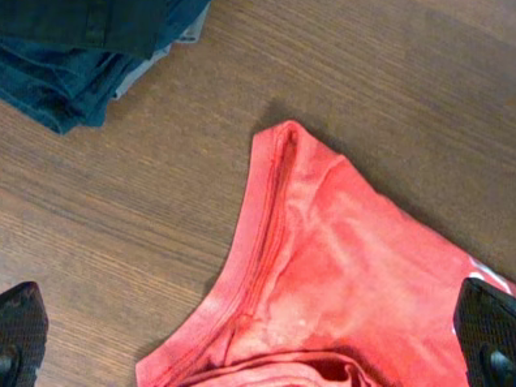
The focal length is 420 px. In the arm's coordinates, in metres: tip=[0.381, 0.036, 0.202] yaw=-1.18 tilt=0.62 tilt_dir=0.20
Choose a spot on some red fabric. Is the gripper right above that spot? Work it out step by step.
Red fabric: at (323, 313)
Spot straight below the gripper: (210, 245)
Offset right in the picture ≈ 0.081 m
Offset up in the picture ≈ -0.047 m
Picture right, in the arm's axes = (cos(yaw), sin(yaw)) = (cos(-1.18), sin(-1.18)) = (0.381, -0.925)
Picture up, in the arm's axes = (-sin(yaw), cos(yaw)) = (0.925, 0.381)
Move = offset right * picture right + offset up * picture up = 0.081 * (0.381, -0.925) + (-0.047) * (0.925, 0.381) = (-0.013, -0.093) m
Goal = tip + move = (0.381, 0.036) + (-0.013, -0.093) = (0.368, -0.057) m
Distance to move = sqrt((-0.013)^2 + (-0.093)^2) = 0.094 m
Lined up (within 0.02 m)? 0.094 >= 0.02, so no
